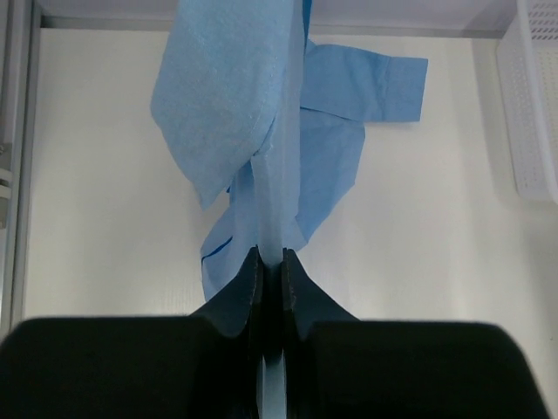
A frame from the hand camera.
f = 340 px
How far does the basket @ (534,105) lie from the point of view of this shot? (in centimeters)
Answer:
47.4 cm
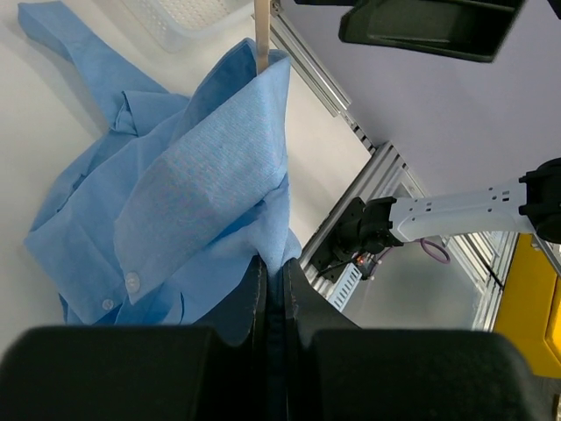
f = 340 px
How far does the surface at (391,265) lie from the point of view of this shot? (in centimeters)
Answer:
76.7 cm
